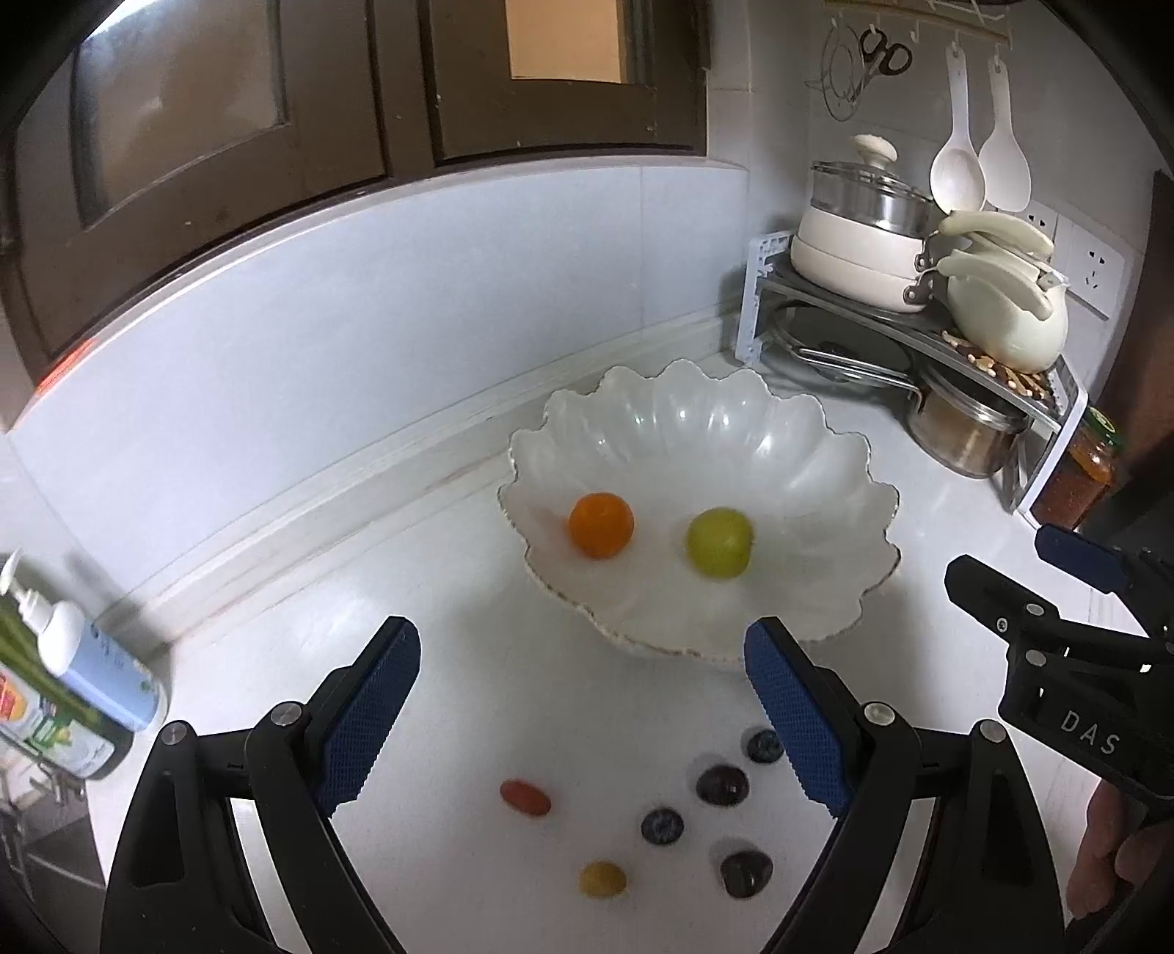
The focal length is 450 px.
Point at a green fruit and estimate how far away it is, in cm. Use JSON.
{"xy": [719, 541], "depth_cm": 28.8}
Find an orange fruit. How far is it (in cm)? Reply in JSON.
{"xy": [601, 525], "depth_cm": 30.4}
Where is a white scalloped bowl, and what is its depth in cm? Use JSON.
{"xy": [682, 442], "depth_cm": 38.9}
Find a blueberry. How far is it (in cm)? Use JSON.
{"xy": [662, 826], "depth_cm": 18.6}
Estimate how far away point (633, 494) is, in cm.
36.2
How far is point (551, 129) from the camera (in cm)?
32.6
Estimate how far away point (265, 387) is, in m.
0.259
